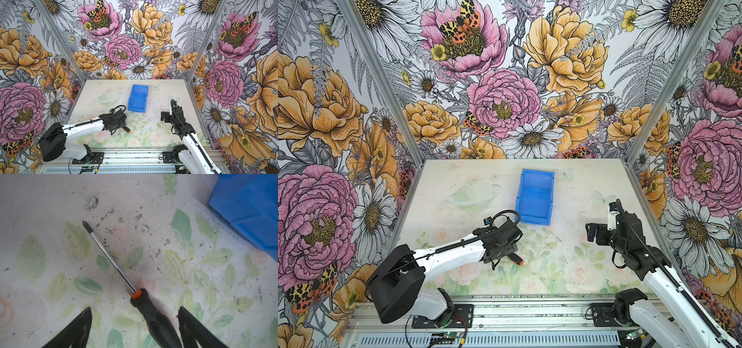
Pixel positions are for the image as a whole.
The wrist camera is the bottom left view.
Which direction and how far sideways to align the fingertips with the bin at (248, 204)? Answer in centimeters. Right by 11.2 centimetres
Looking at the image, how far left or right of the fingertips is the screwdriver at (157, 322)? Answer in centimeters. Right by 2.8 centimetres
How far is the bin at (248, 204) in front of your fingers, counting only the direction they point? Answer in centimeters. 4.5 centimetres
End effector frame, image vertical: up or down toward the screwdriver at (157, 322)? Down
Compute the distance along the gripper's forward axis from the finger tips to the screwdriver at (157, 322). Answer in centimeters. 1.3 centimetres
